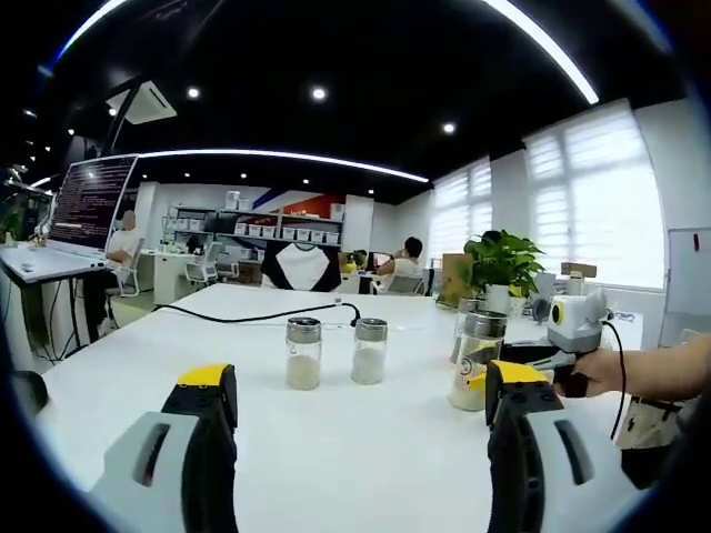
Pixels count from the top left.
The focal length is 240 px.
When you look at this picture and think about how far things are from the camera, which would you say is nearer, pixel 217,439 or pixel 440,433?
It looks like pixel 217,439 is nearer.

What's the range from the camera to pixel 461,245? Use centimeters.
Around 337.5 centimetres.

Pixel 232,345 — depth? Use centimeters.
Somewhere near 35.3 centimetres.

Now find how far pixel 232,345 is from pixel 217,439. Use centimeters.
36.4 centimetres or so.

Of pixel 180,201 and pixel 550,288, which has the smaller depth?
Pixel 550,288 is nearer.

How far back from the lens is pixel 458,284? Use centimeters.
Estimated at 95.7 centimetres.

Find the real distance, not the image one, between pixel 461,245 and pixel 458,284. Use centimeters.
My estimate is 268.1 centimetres.

